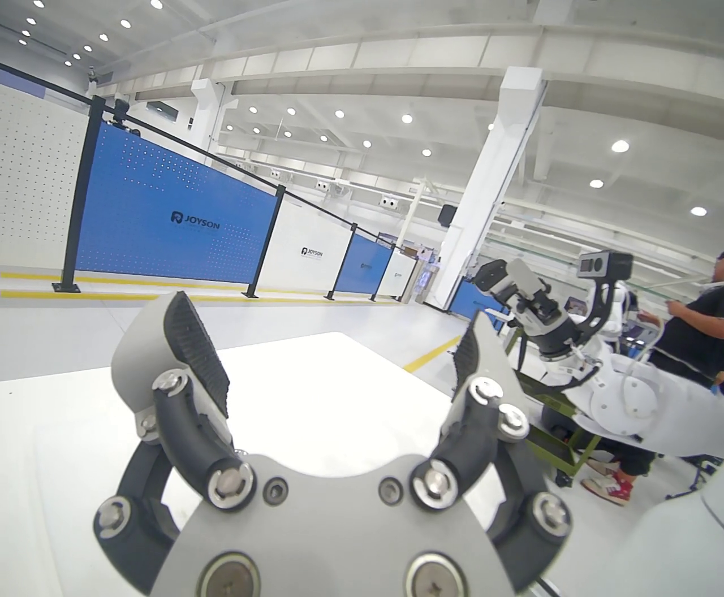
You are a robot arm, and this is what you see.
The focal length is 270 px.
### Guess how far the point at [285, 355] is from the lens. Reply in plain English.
Roughly 63 cm.

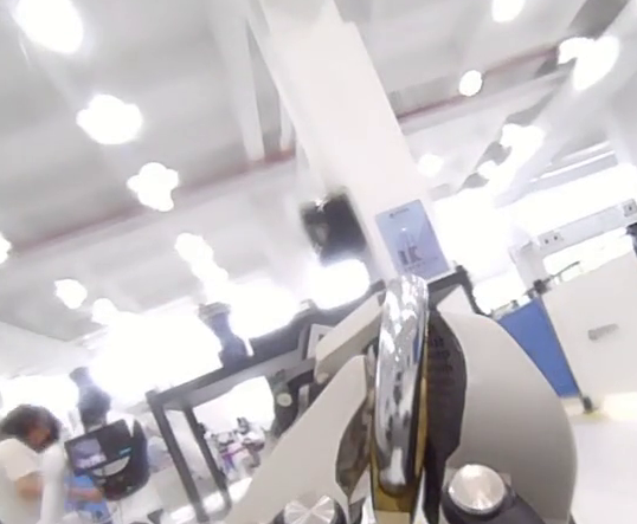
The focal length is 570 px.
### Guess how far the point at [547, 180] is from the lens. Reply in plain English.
Roughly 623 cm.

